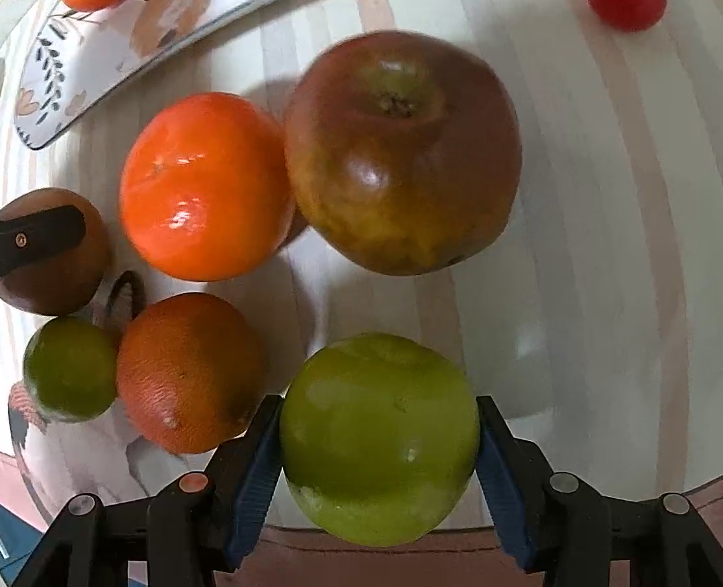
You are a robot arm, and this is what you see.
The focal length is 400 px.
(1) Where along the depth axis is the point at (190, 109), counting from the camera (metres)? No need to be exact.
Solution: 0.10m.
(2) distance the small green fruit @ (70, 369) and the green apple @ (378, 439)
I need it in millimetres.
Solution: 138mm.
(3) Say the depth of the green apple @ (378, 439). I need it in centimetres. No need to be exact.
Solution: 8cm.
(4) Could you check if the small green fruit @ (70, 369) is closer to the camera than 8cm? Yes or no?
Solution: No.
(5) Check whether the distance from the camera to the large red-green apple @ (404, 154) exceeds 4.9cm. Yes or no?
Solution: Yes.
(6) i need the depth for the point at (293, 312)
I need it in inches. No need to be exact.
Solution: 6in.
